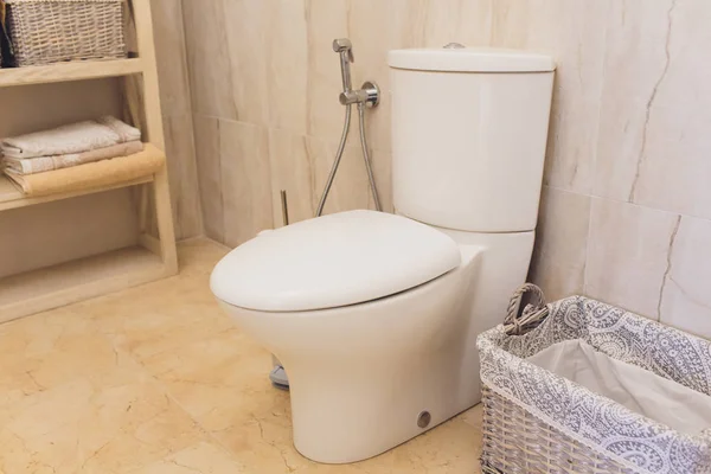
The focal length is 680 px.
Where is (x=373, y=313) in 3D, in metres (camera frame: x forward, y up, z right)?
(1.08, -0.12, 0.03)

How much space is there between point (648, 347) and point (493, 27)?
665 millimetres

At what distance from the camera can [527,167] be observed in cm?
124

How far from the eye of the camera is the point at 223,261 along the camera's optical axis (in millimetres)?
1170

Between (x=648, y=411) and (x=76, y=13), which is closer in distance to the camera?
(x=648, y=411)

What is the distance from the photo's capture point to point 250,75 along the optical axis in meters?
2.03

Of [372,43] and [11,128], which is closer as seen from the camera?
[372,43]

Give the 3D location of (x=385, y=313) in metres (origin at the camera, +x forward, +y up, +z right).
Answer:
(1.09, -0.12, 0.05)

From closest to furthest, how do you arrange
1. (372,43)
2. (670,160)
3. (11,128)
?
1. (670,160)
2. (372,43)
3. (11,128)

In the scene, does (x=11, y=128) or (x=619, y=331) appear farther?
(x=11, y=128)

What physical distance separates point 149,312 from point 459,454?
1.01m

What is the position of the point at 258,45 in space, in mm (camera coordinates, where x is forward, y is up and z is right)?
(1967, 553, -279)

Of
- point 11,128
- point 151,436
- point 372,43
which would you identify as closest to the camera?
point 151,436

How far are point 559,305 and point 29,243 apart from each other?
5.28ft

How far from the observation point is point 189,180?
2.39 meters

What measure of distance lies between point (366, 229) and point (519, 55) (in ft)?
1.33

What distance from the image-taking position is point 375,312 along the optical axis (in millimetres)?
1083

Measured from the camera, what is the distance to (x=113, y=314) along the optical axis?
1.89 m

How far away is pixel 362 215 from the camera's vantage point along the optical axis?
4.44ft

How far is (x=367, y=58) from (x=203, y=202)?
1024 millimetres

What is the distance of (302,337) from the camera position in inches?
42.5

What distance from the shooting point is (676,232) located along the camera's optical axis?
1.13 metres

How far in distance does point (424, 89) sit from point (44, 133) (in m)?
1.16
